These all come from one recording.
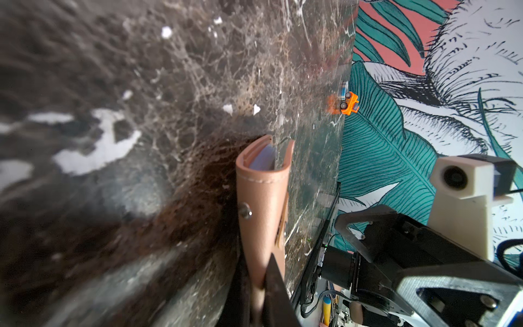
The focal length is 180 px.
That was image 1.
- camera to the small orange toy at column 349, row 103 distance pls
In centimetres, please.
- approx. 40.3 centimetres
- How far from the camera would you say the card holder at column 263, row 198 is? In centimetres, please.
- approx. 7.5 centimetres
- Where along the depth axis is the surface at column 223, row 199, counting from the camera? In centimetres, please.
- approx. 10.3 centimetres
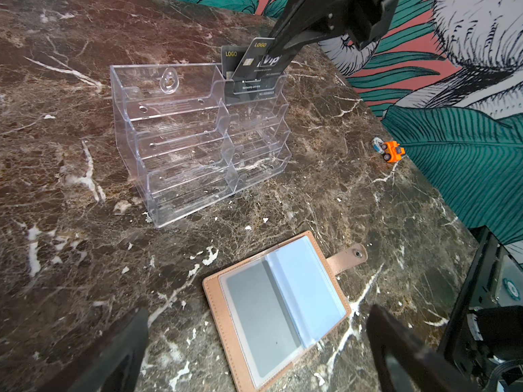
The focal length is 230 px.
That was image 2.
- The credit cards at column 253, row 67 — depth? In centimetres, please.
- approx. 25.4 centimetres
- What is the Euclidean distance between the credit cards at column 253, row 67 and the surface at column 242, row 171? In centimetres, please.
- approx. 12.2 centimetres
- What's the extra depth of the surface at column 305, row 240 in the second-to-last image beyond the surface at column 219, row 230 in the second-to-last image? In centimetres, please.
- approx. 19.2 centimetres
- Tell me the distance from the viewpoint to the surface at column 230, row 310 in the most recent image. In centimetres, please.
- approx. 22.0 centimetres
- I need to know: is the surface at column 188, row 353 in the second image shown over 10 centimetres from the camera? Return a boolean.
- true
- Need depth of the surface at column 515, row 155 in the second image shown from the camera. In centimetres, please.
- approx. 49.5 centimetres
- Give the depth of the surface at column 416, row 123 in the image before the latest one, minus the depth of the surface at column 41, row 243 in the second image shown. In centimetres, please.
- 31.1 centimetres
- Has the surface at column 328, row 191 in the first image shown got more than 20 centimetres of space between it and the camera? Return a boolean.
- true
